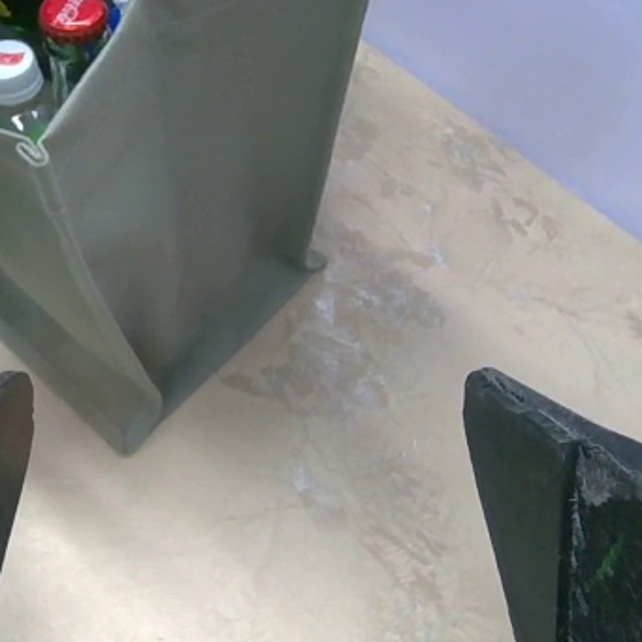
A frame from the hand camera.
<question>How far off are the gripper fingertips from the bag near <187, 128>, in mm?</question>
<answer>roughly 223mm</answer>
